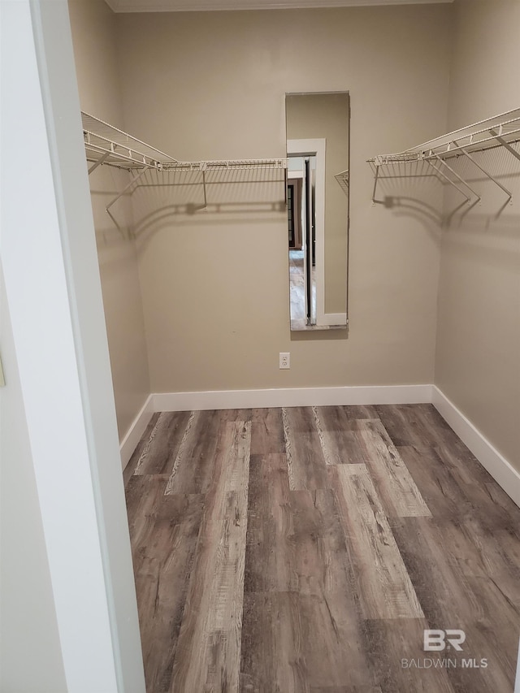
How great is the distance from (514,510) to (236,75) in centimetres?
278

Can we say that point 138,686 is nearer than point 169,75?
Yes

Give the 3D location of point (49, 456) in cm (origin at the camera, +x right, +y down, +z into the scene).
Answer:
(-38, 20, 87)

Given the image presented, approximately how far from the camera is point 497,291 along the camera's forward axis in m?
2.39

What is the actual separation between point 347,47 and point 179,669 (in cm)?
318

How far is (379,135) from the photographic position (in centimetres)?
300

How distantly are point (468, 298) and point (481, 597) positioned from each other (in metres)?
1.60

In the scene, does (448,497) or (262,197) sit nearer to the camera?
(448,497)

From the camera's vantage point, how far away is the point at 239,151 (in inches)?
119

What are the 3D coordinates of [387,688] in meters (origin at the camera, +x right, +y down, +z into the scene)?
(0.37, 0.98, 1.41)

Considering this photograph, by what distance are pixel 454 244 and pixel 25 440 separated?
2721mm

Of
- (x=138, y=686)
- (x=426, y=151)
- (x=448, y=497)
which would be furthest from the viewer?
(x=426, y=151)

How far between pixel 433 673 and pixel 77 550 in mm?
1162

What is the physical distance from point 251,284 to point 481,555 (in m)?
2.02

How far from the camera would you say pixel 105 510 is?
0.93 meters

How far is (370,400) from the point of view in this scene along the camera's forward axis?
3.43m

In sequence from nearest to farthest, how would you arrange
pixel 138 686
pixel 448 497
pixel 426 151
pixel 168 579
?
pixel 138 686
pixel 168 579
pixel 448 497
pixel 426 151

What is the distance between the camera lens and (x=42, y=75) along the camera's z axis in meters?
0.74

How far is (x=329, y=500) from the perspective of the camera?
2.34 m

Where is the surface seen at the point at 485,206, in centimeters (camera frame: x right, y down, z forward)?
(115, -71, 250)

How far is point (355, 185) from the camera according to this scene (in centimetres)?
306

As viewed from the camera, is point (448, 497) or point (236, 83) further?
point (236, 83)

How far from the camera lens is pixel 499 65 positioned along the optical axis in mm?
2287
